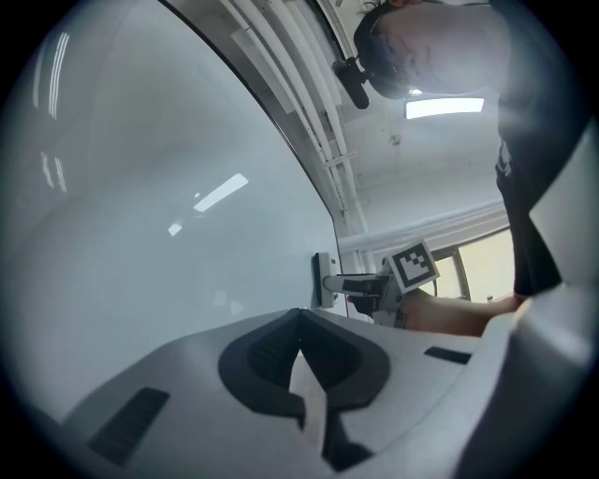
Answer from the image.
Query: dist the spot at pixel column 293, row 227 to the spot at pixel column 211, row 210?
[A] 155 millimeters
[B] 230 millimeters
[C] 105 millimeters
[D] 342 millimeters
Result: [A]
Query: Give me the range from the camera to the spot at pixel column 304, row 108.
[A] 1526 millimeters
[B] 965 millimeters
Result: [B]
Query: What's the distance to the spot at pixel column 284, row 183 from the camera position?
[A] 73 millimeters
[B] 260 millimeters
[C] 137 millimeters
[D] 492 millimeters
Result: [B]
